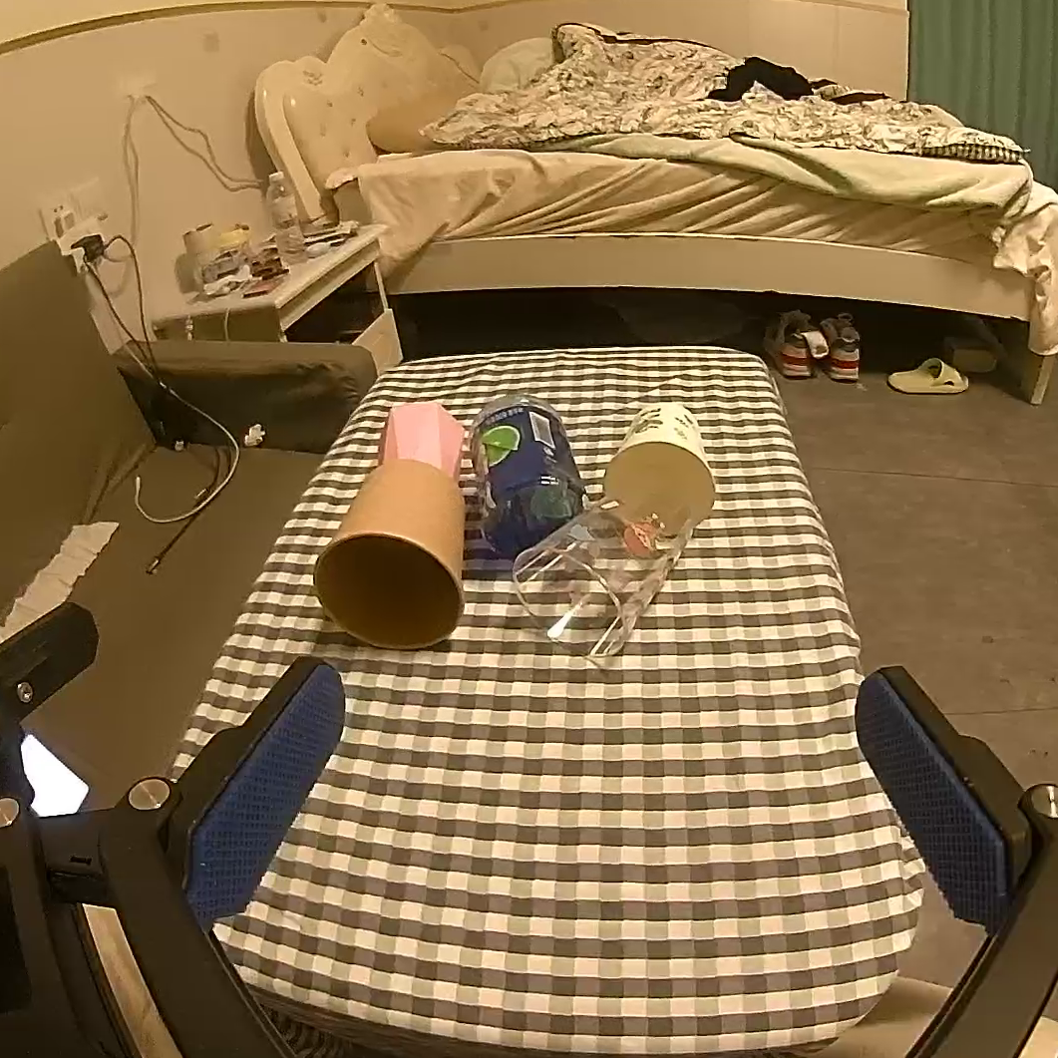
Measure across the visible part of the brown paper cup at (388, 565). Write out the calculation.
Actual size ≈ 11.4 cm
Opposite edges: (386, 647), (391, 460)
Size in the image = √((391 − 386)² + (647 − 460)²) = 187 px
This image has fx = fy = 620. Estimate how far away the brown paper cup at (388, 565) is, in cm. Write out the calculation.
Depth = focal length × actual size ÷ size in the image = 620 × 11.4 ÷ 187 = 37.8 cm
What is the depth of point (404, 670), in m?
0.33
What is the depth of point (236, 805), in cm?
6.7
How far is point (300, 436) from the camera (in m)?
0.89
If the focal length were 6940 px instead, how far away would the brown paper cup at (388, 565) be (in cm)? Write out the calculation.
Depth = focal length × actual size ÷ size in the image = 6940 × 11.4 ÷ 187 = 423.1 cm
